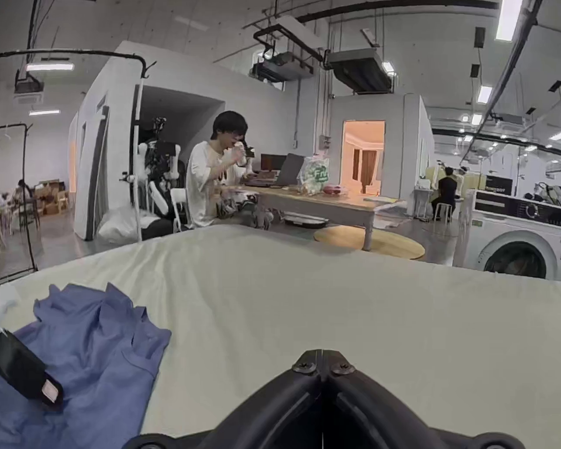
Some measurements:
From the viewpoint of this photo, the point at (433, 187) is 5.34 metres away.
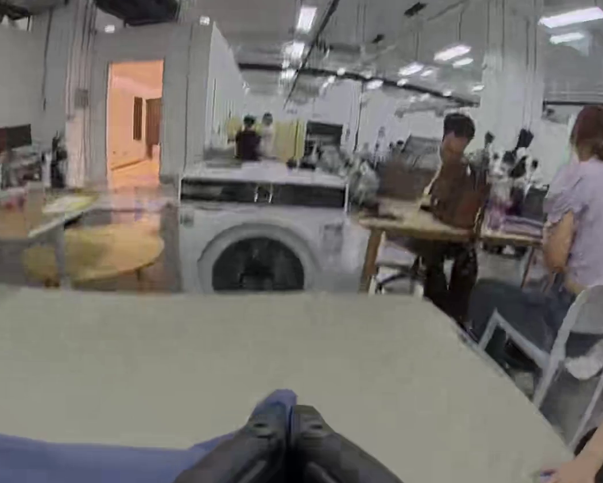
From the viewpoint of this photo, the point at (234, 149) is 5.74 metres away.
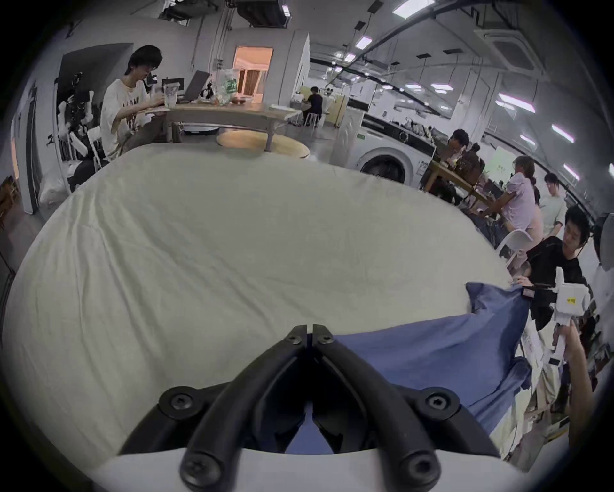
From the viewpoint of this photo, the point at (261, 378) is 0.06 metres away.
